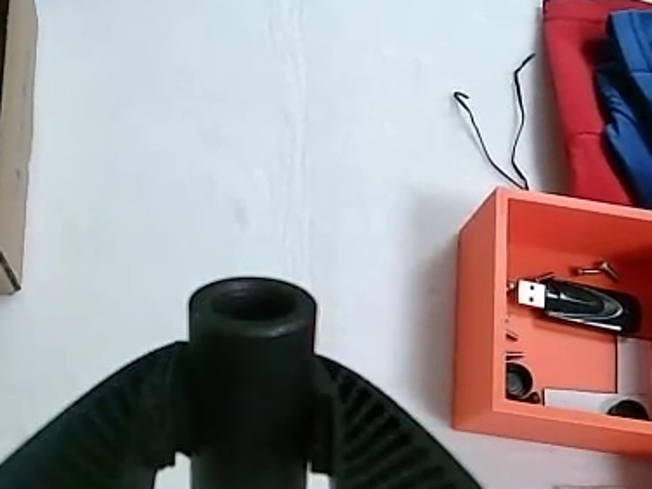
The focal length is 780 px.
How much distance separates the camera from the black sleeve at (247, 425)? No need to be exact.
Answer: 13 centimeters.
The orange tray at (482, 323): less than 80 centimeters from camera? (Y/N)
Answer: Y.
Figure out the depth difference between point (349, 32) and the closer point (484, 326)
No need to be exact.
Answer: 10 centimeters.
